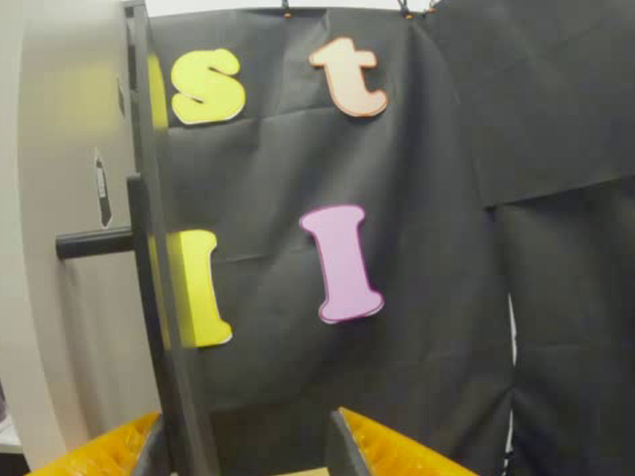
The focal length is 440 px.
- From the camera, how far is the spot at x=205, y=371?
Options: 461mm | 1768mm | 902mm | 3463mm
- 902mm
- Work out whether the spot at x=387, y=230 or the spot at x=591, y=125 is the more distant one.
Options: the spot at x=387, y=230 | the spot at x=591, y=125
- the spot at x=387, y=230
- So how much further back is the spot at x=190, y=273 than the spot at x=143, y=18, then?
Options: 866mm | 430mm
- 430mm
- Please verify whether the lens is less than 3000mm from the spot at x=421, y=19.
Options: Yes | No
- Yes
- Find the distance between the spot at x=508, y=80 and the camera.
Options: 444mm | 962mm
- 962mm
